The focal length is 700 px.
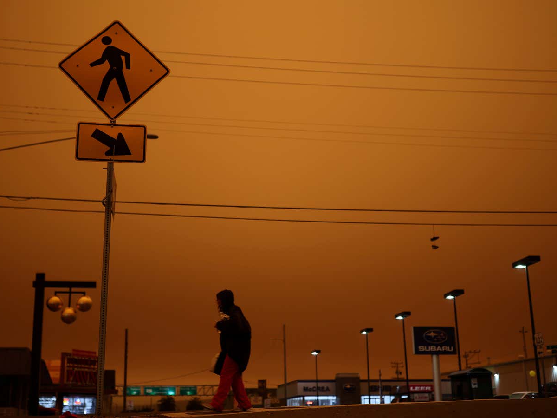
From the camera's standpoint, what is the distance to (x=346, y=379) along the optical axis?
77053 mm

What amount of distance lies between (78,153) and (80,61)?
102cm

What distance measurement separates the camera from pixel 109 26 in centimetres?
648

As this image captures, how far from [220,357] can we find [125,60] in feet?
12.1

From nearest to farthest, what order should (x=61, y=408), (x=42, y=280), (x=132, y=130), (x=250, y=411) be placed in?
(x=132, y=130) → (x=250, y=411) → (x=42, y=280) → (x=61, y=408)

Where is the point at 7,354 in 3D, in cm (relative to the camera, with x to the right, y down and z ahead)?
(-1262, 679, 3284)

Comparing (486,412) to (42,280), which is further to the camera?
(42,280)

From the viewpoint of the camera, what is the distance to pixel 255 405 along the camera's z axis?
70.8 meters

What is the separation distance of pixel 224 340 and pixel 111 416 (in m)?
1.58

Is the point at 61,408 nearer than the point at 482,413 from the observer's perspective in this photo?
No

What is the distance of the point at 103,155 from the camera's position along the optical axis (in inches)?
238

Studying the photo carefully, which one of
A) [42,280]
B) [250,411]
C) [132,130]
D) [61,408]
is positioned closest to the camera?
[132,130]

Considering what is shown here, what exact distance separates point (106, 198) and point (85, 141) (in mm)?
636

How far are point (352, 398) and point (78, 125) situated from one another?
7259cm

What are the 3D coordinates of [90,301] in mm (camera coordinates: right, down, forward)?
(-5652, 2790, 21137)

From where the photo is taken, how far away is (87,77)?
6.46m

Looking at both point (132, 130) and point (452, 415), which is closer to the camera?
point (132, 130)

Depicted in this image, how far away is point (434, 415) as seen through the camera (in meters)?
7.37

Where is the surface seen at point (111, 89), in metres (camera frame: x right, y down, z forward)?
(-1.55, -1.11, 6.49)

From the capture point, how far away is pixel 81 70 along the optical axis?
21.1 feet

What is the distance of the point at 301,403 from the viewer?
74.3 metres

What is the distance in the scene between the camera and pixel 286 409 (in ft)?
23.7

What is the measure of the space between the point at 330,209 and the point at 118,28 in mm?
20027
